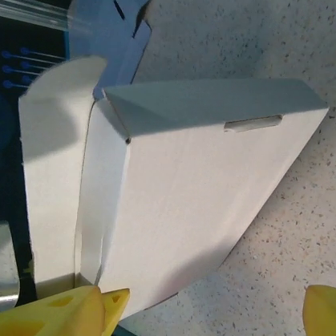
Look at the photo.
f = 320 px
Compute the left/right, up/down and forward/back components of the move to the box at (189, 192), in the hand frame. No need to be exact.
0 inches to the left, 0 inches up and 3 inches forward in the hand's frame.
